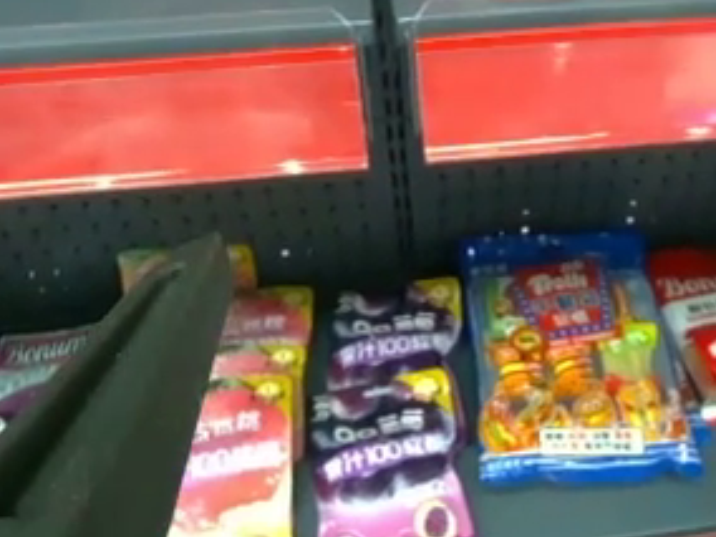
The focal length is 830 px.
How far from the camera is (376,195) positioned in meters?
0.69

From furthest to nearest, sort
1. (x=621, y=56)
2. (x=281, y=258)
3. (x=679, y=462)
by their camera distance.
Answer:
1. (x=281, y=258)
2. (x=679, y=462)
3. (x=621, y=56)

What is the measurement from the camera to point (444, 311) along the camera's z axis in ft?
2.24

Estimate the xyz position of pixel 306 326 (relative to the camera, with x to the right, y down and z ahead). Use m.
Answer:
(-0.040, 0.050, 0.698)

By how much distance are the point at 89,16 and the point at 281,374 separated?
0.41 meters

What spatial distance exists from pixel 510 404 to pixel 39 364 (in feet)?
1.29

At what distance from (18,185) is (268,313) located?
44.6 centimetres

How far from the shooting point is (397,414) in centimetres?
63.1

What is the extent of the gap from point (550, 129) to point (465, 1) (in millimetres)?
49

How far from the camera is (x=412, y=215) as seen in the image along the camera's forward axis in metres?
0.71

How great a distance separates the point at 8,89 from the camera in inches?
10.56

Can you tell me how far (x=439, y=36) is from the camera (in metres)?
0.26

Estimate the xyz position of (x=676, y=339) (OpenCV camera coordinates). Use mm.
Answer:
(261, 58, 632)

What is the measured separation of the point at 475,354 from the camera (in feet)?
2.09

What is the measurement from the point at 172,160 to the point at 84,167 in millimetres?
28

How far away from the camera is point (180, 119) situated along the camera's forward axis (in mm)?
265

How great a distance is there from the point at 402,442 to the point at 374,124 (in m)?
0.39

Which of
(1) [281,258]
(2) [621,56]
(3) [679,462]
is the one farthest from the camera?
(1) [281,258]

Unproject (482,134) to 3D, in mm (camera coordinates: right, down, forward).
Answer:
(41, -42, 261)

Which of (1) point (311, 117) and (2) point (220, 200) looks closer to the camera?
(1) point (311, 117)

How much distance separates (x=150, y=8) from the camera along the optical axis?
279mm

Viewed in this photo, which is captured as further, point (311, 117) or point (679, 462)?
point (679, 462)
